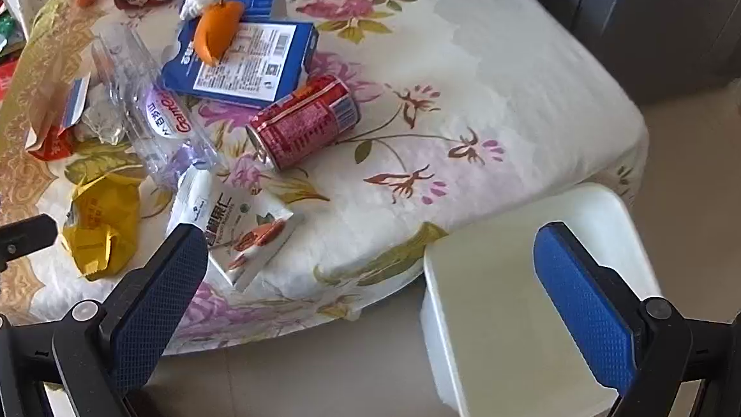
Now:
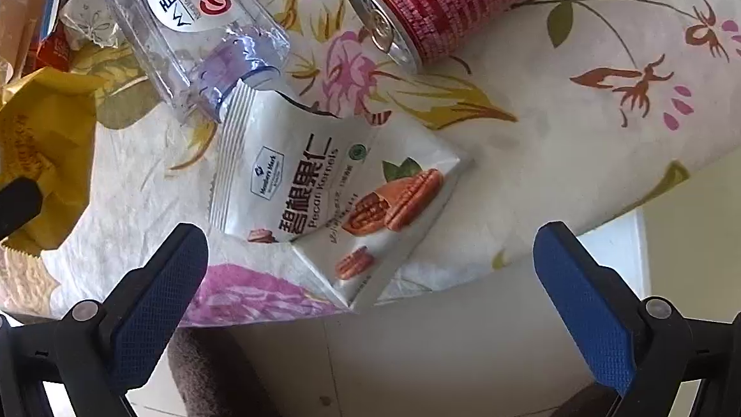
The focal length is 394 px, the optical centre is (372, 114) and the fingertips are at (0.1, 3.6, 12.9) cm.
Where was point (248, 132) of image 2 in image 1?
[192, 188]
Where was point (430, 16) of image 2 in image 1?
[279, 143]
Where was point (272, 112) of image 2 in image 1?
[204, 178]
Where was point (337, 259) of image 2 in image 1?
[229, 262]
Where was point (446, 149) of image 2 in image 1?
[288, 210]
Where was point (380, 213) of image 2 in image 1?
[253, 240]
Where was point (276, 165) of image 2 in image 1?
[203, 206]
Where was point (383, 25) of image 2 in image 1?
[261, 148]
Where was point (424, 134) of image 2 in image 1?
[278, 203]
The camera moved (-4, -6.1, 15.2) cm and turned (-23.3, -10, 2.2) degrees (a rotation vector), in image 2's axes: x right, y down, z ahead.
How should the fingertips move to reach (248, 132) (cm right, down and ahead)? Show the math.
In image 1: (192, 188)
Lens distortion: too large to triangulate
Depth: about 14.0 cm
Right of the camera = (x - centre x) * depth / focal length = (248 - 372) * 14.0 / 394 = -4.4 cm
Down from the camera = (y - centre y) * depth / focal length = (132 - 114) * 14.0 / 394 = 0.6 cm
From the fingertips = (right, down, depth) - fingertips = (-4.4, 0.6, 14.0) - (0.1, 3.6, 12.9) = (-4.5, -3.0, 1.1) cm
Would closing now pinch that exact spot? no
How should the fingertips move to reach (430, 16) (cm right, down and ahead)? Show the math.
In image 1: (279, 143)
Lens distortion: small
Corrected for the turn = (279, 143) rotated by (23.3, 10, -2.2) degrees = (345, -19)
Shift in x = 345 - 430 = -85 px
Pixels from centre = 345 - 372 = -27 px
Depth = (focal length * move right - pixels from centre * move ahead) / shift = (394 * (-4) - (-27) * 15.2) / (-85) = (-1576 - (-410.4)) / (-85) = -1165.6 / (-85) = 13.7 cm
Right of the camera = (x - centre x) * depth / focal length = (430 - 372) * 13.7 / 394 = 2.0 cm
Down from the camera = (y - centre y) * depth / focal length = (16 - 114) * 13.7 / 394 = -3.4 cm
From the fingertips = (right, down, depth) - fingertips = (2.0, -3.4, 13.7) - (0.1, 3.6, 12.9) = (1.9, -7.0, 0.8) cm
Would closing now pinch that exact spot? no
